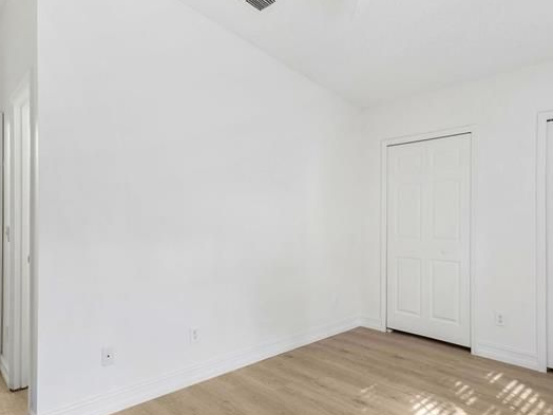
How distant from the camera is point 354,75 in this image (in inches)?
154

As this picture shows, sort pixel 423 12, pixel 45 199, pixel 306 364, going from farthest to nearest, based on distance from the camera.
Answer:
pixel 306 364
pixel 423 12
pixel 45 199

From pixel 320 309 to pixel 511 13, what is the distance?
2998mm

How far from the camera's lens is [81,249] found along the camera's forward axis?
2.55 metres

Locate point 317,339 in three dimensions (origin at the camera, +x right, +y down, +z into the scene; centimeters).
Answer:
(43, 133, 407)

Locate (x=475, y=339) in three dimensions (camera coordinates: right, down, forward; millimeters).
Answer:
(1826, 1206, 3614)

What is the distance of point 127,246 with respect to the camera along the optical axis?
274 cm

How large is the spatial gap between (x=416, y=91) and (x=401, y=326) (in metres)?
2.45

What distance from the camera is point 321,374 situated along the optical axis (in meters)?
3.22

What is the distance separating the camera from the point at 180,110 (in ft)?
10.0

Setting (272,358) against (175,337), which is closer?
(175,337)

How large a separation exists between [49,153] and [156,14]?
126cm

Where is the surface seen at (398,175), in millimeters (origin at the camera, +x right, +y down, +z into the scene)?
(1328, -334, 4328)

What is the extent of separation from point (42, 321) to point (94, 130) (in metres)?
1.17

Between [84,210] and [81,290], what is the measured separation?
0.49 m

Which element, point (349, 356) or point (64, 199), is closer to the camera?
point (64, 199)

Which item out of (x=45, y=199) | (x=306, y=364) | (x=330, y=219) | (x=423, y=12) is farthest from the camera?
(x=330, y=219)

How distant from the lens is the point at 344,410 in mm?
2637

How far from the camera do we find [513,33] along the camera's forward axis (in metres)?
2.94

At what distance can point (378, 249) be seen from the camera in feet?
14.7

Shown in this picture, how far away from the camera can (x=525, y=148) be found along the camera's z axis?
3331 mm

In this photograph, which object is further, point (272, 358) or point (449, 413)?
point (272, 358)

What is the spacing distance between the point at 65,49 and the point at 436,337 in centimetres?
392
